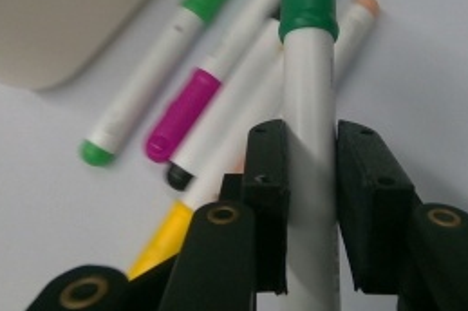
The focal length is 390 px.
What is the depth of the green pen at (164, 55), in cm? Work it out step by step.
Real size ~ 1.4 cm
Edges: (152, 46), (176, 63)
Apparent size = sqrt((176 - 152)**2 + (63 - 46)**2) = 29 px
Depth = focal length * real size / apparent size = 390 * 1.4 / 29 = 18.8 cm
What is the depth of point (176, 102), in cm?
18.3
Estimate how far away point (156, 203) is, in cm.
18.3
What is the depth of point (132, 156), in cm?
19.3
